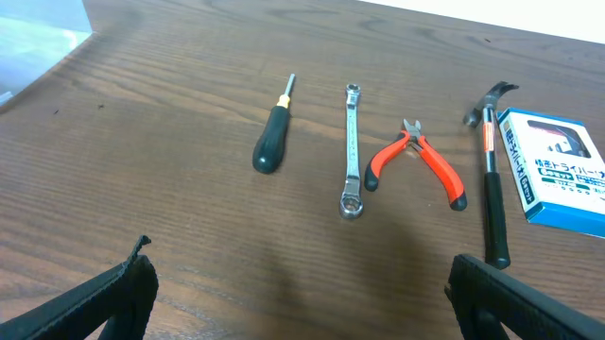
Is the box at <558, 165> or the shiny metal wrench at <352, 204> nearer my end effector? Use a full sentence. If you compare the box at <558, 165> and the shiny metal wrench, the one nearest the gripper jaws is the shiny metal wrench.
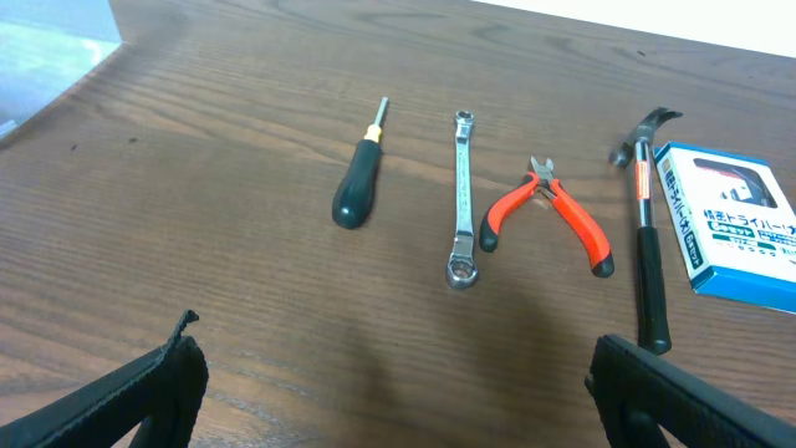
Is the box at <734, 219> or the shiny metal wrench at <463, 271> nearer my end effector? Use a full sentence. If you compare the box at <734, 219> and the shiny metal wrench, the one nearest the gripper jaws is the shiny metal wrench.
